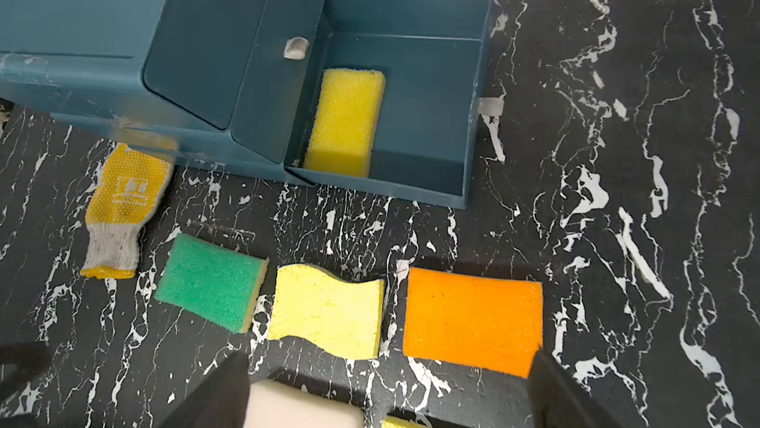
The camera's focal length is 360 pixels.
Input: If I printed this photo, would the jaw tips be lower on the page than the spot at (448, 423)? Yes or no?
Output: No
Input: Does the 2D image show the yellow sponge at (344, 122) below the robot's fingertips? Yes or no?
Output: No
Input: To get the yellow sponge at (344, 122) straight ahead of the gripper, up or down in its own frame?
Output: Down
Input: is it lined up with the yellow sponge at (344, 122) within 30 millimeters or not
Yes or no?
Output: No
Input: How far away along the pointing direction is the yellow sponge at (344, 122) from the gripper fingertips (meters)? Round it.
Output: 0.30 meters
